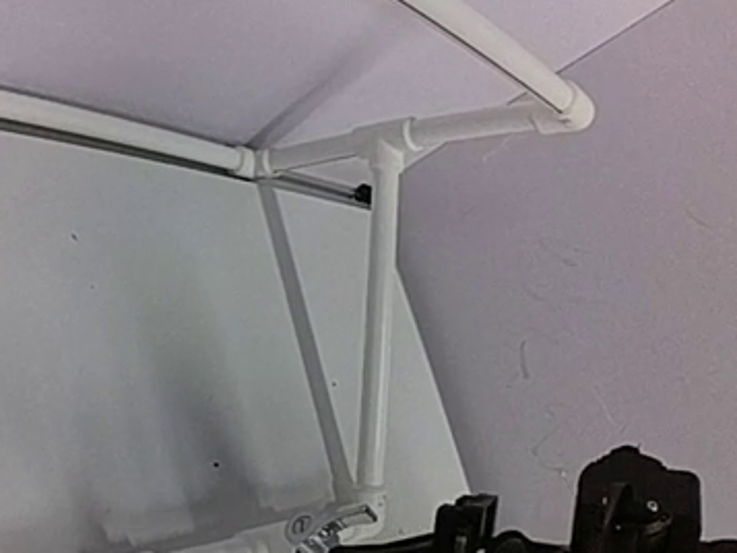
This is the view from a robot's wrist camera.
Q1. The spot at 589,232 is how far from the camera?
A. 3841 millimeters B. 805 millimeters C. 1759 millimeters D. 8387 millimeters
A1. B.

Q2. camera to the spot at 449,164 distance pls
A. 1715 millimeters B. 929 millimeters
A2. B.

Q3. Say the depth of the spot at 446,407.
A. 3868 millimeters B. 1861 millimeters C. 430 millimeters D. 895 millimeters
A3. D.

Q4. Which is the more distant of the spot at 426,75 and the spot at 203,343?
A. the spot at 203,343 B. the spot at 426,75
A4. B.

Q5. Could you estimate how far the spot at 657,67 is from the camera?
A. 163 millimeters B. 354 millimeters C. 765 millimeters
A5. C.

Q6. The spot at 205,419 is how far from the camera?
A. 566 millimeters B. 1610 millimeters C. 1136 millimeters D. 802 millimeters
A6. A.

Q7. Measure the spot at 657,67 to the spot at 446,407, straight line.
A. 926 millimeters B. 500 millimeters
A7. B.

